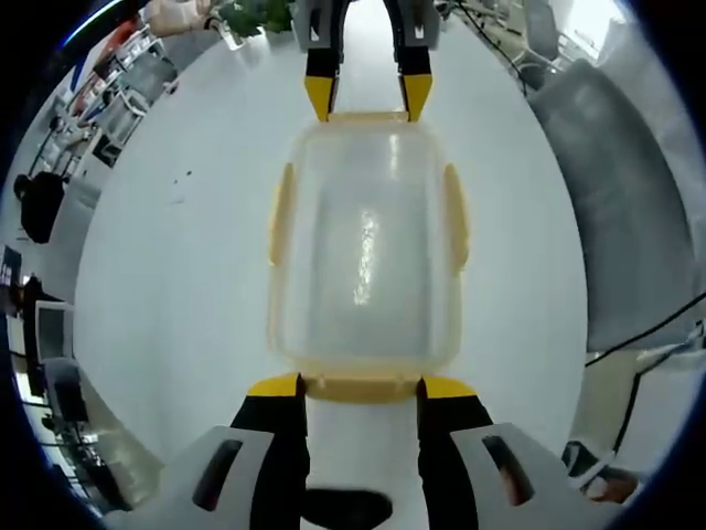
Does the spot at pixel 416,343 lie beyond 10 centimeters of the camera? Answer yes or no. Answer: Yes.
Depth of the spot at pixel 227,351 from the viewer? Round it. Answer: 21 centimeters.
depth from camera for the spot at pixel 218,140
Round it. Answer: 30 centimeters.
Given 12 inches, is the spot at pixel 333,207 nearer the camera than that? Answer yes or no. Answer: Yes.
